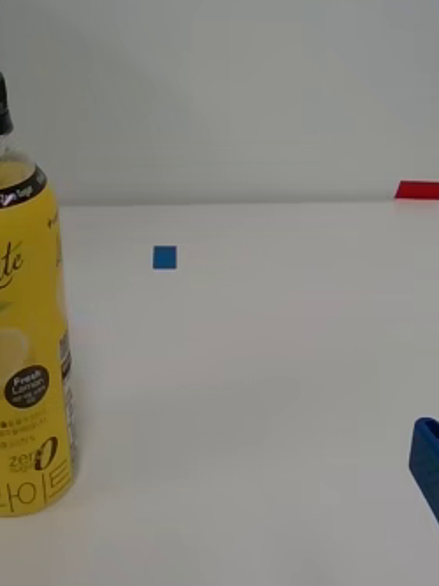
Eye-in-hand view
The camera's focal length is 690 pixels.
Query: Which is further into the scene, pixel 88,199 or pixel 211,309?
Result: pixel 88,199
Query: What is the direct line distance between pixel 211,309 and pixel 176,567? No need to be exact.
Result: 214 mm
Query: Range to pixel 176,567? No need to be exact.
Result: 313 mm
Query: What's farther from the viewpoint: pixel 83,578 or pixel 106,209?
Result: pixel 106,209
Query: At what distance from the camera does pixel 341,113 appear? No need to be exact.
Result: 622 mm
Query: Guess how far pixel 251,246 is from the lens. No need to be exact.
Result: 583 mm
